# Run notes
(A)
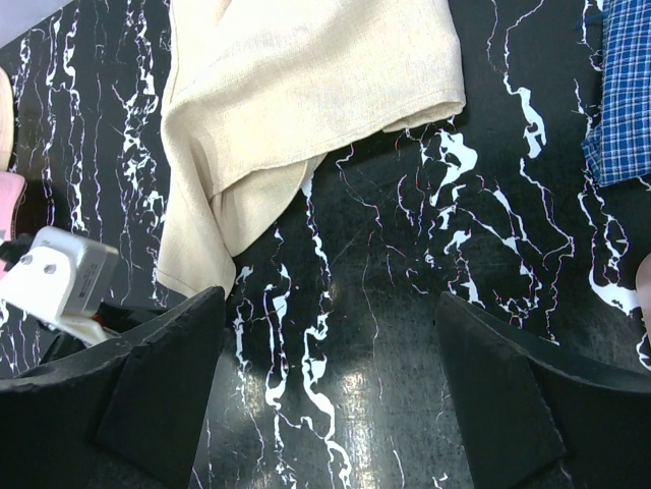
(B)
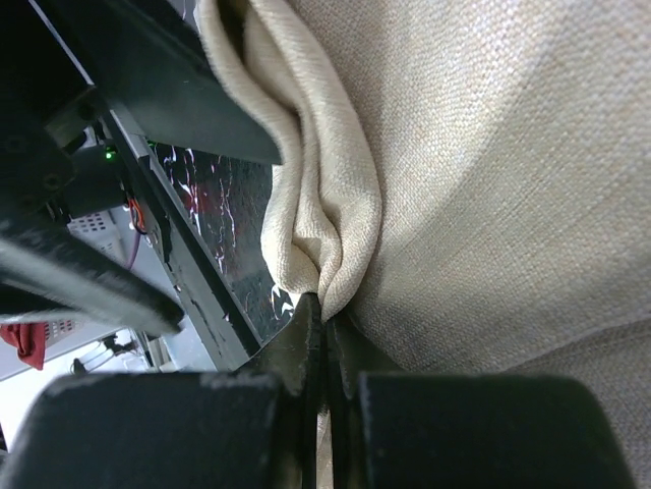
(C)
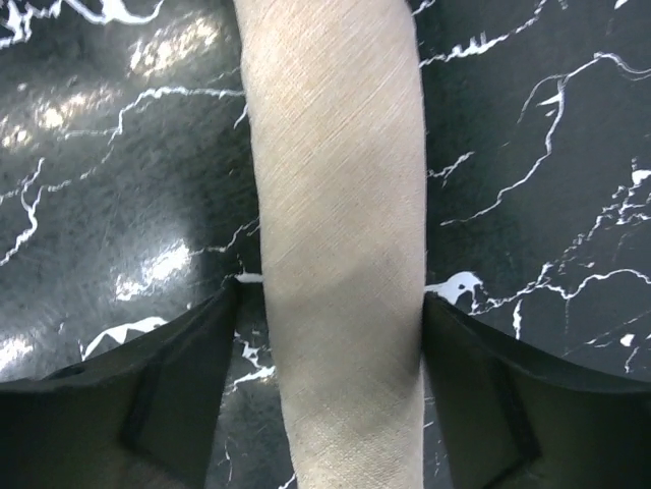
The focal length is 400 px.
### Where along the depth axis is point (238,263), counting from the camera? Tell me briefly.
About 0.15 metres.

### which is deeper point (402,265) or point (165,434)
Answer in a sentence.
Point (402,265) lies farther out.

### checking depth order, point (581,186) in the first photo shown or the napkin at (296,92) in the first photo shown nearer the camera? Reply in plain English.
Point (581,186) in the first photo shown, by the look of it.

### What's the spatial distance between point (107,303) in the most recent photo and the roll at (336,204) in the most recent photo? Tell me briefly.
Around 0.10 metres.

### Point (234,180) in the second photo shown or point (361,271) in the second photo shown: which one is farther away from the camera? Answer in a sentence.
I think point (234,180) in the second photo shown.

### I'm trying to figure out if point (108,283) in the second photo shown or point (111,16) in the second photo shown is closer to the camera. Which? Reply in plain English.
Point (108,283) in the second photo shown, by the look of it.

